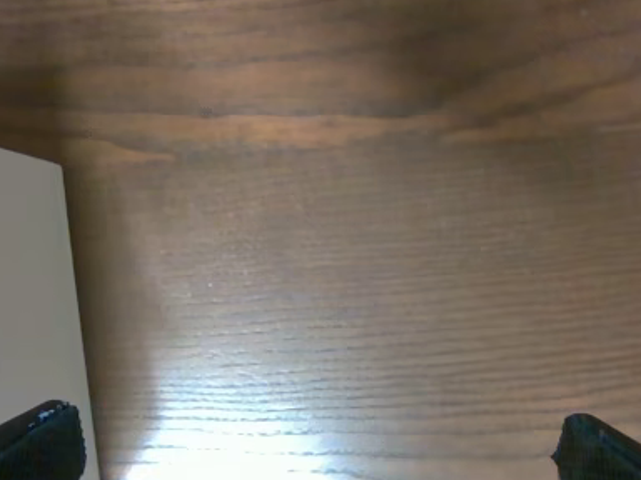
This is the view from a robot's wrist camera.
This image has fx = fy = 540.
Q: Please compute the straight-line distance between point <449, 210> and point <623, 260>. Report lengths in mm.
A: Around 90 millimetres.
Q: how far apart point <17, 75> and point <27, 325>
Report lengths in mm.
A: They're about 141 millimetres apart.
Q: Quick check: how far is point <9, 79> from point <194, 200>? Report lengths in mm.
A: Looks like 121 millimetres.
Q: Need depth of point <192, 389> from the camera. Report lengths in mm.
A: Looks like 281 millimetres.
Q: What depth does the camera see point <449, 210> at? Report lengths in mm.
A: Looks like 276 millimetres.
